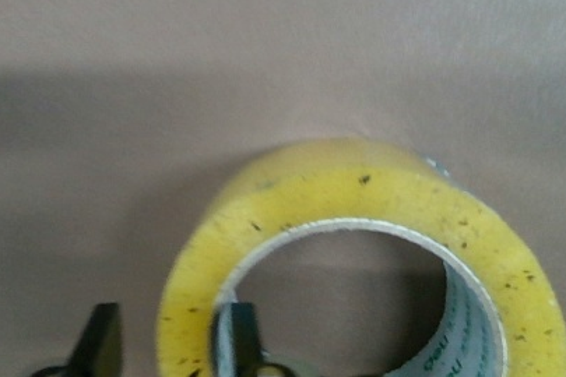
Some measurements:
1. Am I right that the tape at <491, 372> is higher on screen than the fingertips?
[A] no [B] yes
[A] no
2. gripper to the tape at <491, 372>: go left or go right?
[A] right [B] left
[A] right
